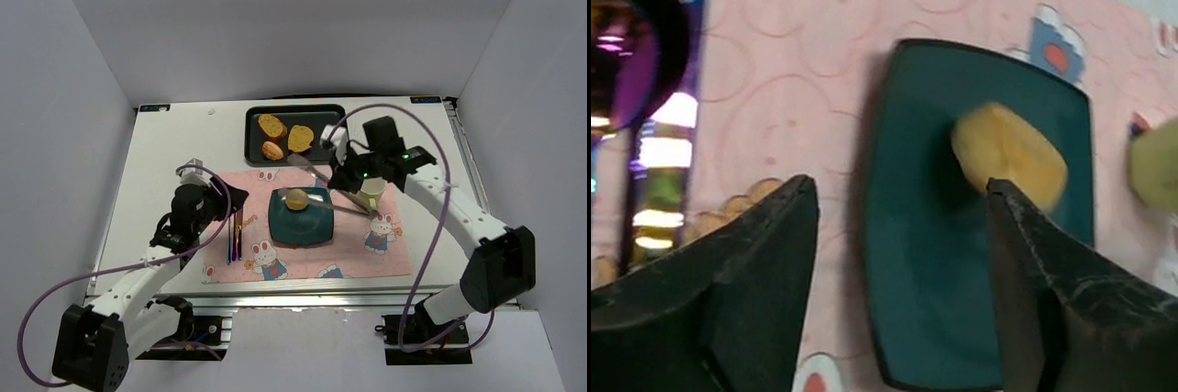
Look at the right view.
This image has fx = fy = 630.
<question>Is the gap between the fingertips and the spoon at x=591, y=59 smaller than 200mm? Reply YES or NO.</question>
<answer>YES</answer>
